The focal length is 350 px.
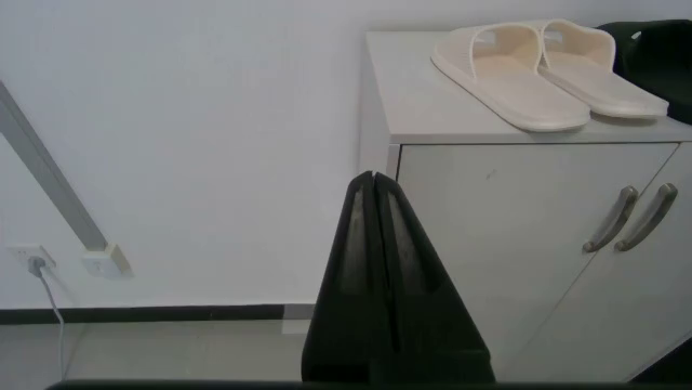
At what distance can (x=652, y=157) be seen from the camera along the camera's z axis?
0.308 m

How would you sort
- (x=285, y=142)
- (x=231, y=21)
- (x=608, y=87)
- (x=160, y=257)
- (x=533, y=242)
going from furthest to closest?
(x=160, y=257) → (x=285, y=142) → (x=231, y=21) → (x=533, y=242) → (x=608, y=87)

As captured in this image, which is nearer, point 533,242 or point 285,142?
point 533,242

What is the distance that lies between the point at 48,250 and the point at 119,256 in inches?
5.37

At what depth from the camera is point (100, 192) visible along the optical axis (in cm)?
60.2

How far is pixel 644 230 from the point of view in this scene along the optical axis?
33.8cm

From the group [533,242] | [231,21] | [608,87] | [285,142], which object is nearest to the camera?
[608,87]

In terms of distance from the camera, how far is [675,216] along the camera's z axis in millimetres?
361

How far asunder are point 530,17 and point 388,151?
36.1 cm

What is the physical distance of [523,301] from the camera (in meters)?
0.446

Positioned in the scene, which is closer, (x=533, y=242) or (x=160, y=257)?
(x=533, y=242)

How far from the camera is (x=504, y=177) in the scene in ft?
0.997

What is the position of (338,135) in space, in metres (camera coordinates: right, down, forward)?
(-0.008, -0.099, 0.553)

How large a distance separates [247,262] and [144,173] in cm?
26.5

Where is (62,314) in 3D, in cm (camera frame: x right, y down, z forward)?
(-65.5, 26.9, 81.1)

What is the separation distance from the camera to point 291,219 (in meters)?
0.661

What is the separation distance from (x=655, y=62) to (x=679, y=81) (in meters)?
0.033

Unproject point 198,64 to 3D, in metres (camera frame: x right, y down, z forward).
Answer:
(-0.200, -0.184, 0.481)

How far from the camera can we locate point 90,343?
0.807m

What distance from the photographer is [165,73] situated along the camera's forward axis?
1.594 feet

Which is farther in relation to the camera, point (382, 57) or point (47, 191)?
point (47, 191)

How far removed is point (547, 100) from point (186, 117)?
18.58 inches

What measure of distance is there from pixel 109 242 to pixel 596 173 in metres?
0.777
